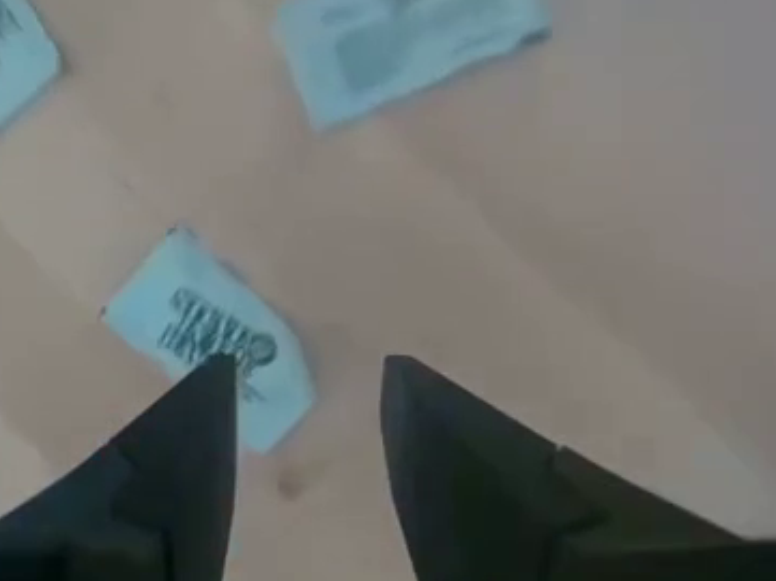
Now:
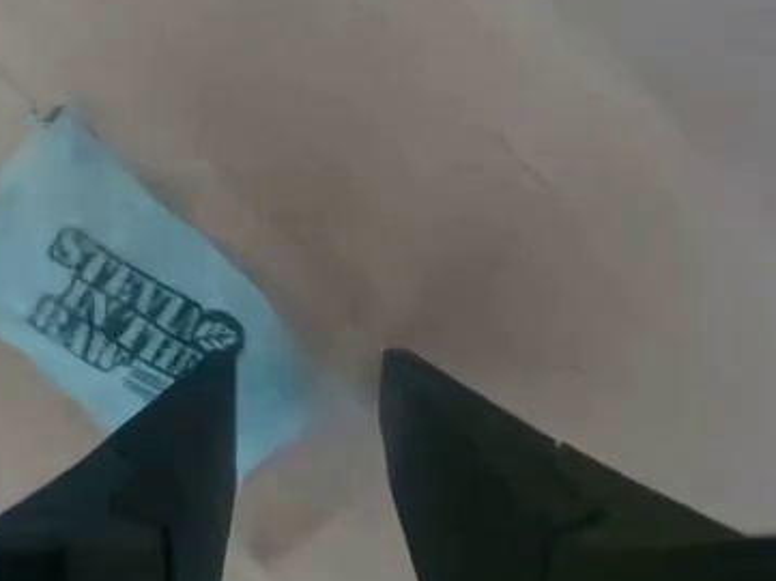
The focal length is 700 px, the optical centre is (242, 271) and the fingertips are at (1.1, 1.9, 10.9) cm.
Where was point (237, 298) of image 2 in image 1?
[274, 327]
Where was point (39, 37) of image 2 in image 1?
[171, 191]
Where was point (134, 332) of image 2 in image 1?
[216, 346]
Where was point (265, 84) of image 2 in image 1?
[288, 216]
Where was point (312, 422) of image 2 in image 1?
[321, 402]
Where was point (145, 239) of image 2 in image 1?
[223, 295]
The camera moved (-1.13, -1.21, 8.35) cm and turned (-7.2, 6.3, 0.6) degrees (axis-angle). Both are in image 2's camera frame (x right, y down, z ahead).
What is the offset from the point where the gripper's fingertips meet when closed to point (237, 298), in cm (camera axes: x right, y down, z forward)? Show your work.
In image 1: (274, 327)
Lens distortion: small
Without the rotation = (274, 327) rotated by (7.2, -6.3, -0.6) degrees = (197, 239)
Shift in y = 239 - 298 = -59 px
Pixels from centre = 239 - 271 = -32 px
Depth = (focal length × move down - pixels from centre × move ahead) / shift = (700 × (-1.21) - (-32) × 8.35) / (-59) = (-847 - (-267.2)) / (-59) = -579.8 / (-59) = 9.8 cm
Right of the camera = (x - centre x) × depth / focal length = (237 - 242) × 9.8 / 700 = -0.1 cm
Down from the camera = (y - centre y) × depth / focal length = (298 - 271) × 9.8 / 700 = 0.4 cm
From the fingertips = (right, down, depth) - fingertips = (-0.1, 0.4, 9.8) - (1.1, 1.9, 10.9) = (-1.2, -1.5, -1.1) cm
Between the fingers? maybe
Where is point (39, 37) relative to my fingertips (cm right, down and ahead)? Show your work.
In image 1: (171, 191)
Lens distortion: small
Without the rotation = (171, 191) rotated by (7.2, -6.3, -0.6) degrees = (88, 99)
Shift in y = 99 - 37 = 62 px
Pixels from centre = 99 - 271 = -172 px
Depth = (focal length × move down - pixels from centre × move ahead) / shift = (700 × (-1.21) - (-172) × 8.35) / 62 = (-847 - (-1436.2)) / 62 = 589.2 / 62 = 9.5 cm
Right of the camera = (x - centre x) × depth / focal length = (39 - 242) × 9.5 / 700 = -2.8 cm
Down from the camera = (y - centre y) × depth / focal length = (37 - 271) × 9.5 / 700 = -3.2 cm
From the fingertips = (right, down, depth) - fingertips = (-2.8, -3.2, 9.5) - (1.1, 1.9, 10.9) = (-3.9, -5.1, -1.4) cm
Between the fingers? no
